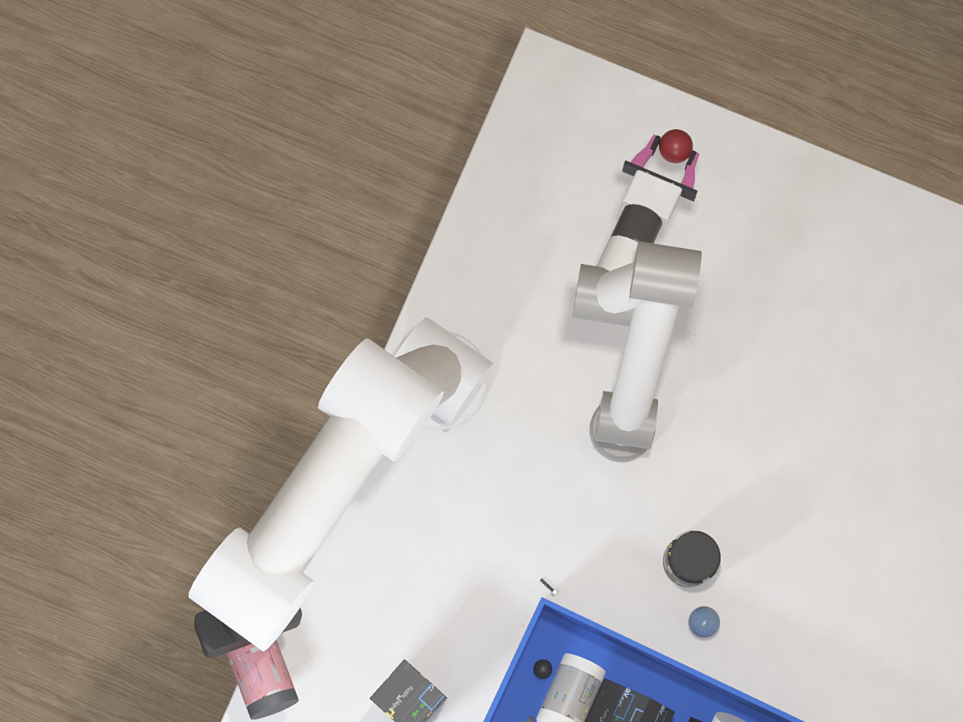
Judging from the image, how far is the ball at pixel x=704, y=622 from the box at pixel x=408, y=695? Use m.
0.43

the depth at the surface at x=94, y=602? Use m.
3.68

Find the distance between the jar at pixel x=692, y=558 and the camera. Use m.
2.80

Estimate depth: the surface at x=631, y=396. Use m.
2.70

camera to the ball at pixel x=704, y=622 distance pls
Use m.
2.84

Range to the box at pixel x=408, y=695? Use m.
2.68

